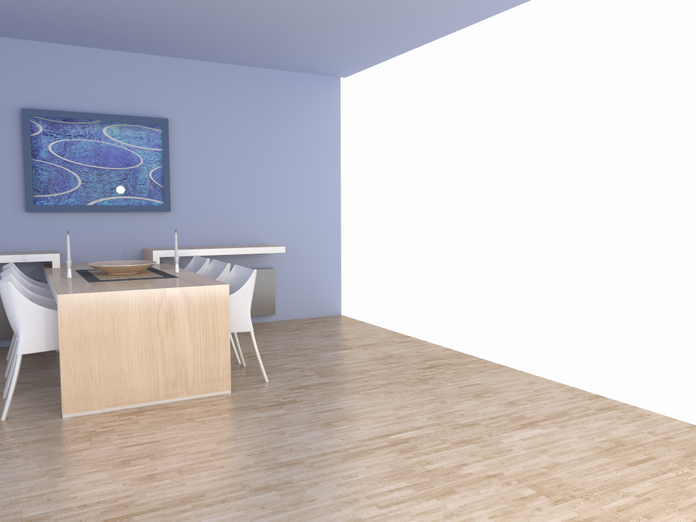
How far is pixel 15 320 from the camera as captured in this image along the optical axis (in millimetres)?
3503

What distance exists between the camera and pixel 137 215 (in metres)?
5.83

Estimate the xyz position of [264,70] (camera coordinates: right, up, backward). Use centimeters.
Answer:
(-88, 201, -634)

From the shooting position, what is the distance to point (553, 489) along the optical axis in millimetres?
2567

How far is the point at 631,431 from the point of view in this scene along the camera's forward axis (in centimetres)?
323

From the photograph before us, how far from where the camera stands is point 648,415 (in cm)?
349

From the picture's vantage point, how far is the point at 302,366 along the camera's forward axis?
463 centimetres

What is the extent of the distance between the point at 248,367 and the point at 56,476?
1.99 meters

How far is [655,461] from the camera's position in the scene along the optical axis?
2.84 meters

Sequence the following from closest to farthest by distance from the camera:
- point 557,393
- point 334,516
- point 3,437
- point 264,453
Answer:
point 334,516, point 264,453, point 3,437, point 557,393

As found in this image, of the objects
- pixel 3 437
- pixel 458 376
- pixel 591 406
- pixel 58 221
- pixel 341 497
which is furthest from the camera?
pixel 58 221

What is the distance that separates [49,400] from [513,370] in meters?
3.20

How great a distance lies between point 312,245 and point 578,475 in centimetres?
444

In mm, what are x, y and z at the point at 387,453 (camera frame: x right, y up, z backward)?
(191, -943, -2949)

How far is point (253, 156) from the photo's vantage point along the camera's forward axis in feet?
20.8

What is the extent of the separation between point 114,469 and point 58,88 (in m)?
3.97

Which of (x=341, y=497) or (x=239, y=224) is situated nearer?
(x=341, y=497)

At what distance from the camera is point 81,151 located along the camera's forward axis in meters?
5.50

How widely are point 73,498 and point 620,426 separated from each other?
2.76 m

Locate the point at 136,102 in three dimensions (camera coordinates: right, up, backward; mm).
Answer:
(-2016, 1510, -5758)

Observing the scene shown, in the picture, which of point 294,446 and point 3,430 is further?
point 3,430

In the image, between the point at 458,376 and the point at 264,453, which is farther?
the point at 458,376

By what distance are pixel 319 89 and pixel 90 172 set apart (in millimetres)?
2583
